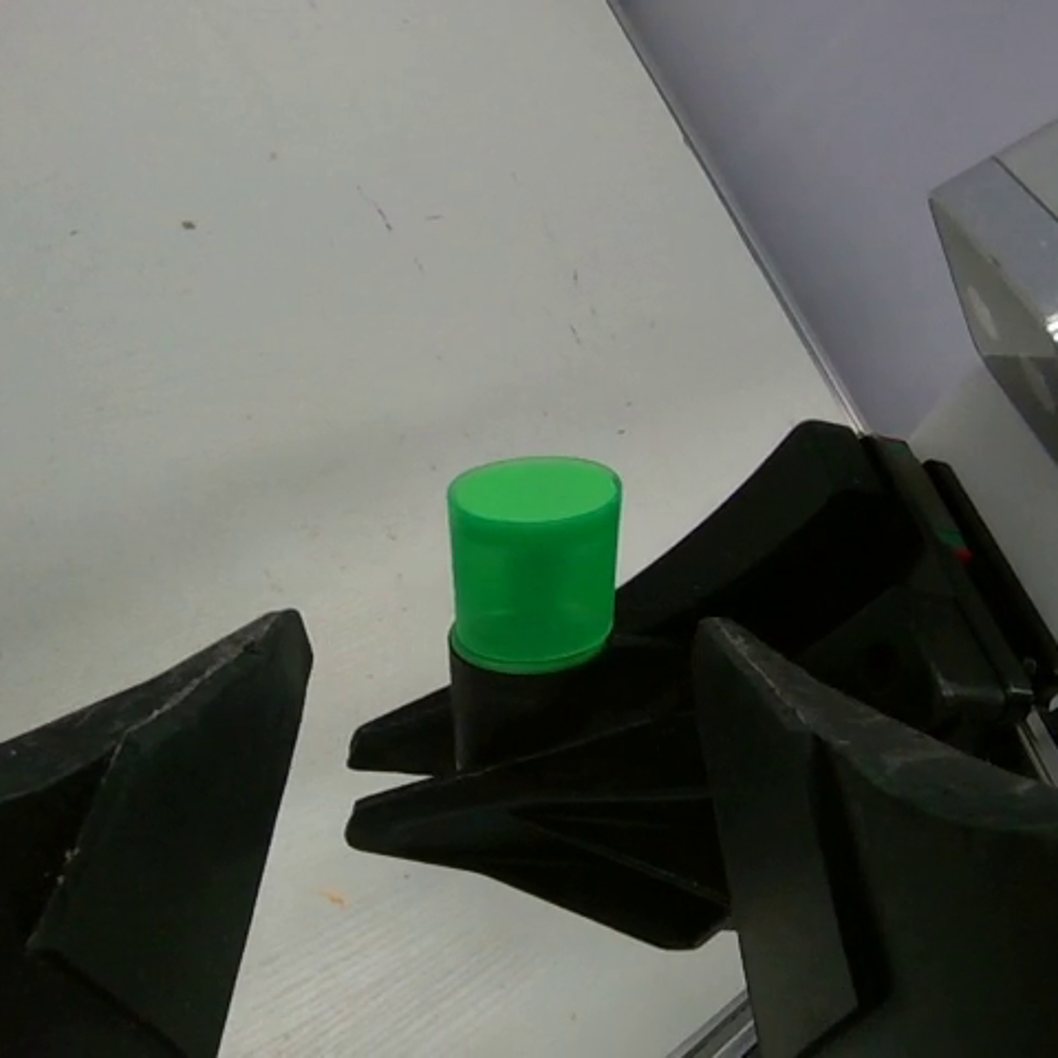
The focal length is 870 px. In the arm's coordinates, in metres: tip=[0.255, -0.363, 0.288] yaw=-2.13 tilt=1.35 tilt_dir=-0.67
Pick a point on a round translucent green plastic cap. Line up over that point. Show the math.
Round translucent green plastic cap: at (532, 519)
Going straight down, the gripper lands at: (496, 634)
Error right in the picture ~ -0.009 m, after correcting for the viewing angle (in raw pixels, the point is right of the landing spot)
Error up in the picture ~ 0.006 m
Picture right, in the arm's axes = (cos(yaw), sin(yaw)) = (cos(-2.13), sin(-2.13)) = (-0.531, -0.848)
Picture up, in the arm's axes = (-sin(yaw), cos(yaw)) = (0.848, -0.531)
Move = error right * picture right + error up * picture up = -0.009 * (-0.531, -0.848) + 0.006 * (0.848, -0.531) = (0.010, 0.004) m
Goal = tip + move = (0.255, -0.363) + (0.010, 0.004) = (0.265, -0.359) m
Distance to move = sqrt(0.010**2 + 0.004**2) = 0.011 m
Lined up to begin with (within 0.02 m)? 0.011 < 0.02, so yes
